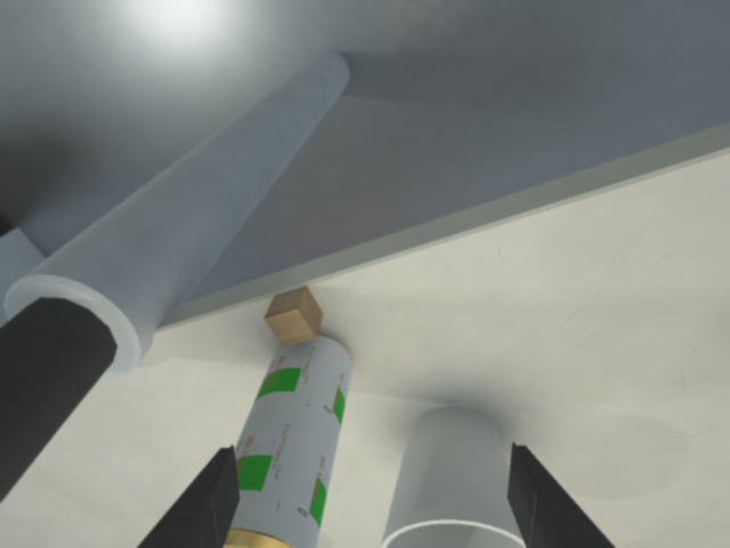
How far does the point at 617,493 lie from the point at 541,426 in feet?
0.32

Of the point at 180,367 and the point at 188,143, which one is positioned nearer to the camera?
the point at 180,367

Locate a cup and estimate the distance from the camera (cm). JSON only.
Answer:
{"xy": [452, 485], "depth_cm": 26.3}

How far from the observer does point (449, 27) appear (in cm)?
97.0

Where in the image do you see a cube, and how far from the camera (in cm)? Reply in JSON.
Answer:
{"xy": [294, 316], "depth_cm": 26.6}

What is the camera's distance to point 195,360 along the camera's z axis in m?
0.33

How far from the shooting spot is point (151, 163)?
4.023 feet

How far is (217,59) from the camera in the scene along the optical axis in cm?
106.2

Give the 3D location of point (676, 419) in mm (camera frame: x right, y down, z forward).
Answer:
(203, 95, 304)

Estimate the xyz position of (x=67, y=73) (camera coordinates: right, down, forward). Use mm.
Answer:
(-716, -482, 1123)

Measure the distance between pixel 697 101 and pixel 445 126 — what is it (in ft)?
1.73

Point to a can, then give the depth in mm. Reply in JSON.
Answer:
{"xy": [291, 446], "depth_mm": 227}

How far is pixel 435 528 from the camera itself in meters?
0.32

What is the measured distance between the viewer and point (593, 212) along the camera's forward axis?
0.23 metres

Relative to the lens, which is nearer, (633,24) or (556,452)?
(556,452)

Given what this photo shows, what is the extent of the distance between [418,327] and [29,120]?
135.1 cm

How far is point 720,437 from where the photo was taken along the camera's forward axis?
308 millimetres

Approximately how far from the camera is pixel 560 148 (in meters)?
1.07

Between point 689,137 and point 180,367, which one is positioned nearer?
point 689,137

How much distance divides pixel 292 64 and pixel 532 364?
95.8cm
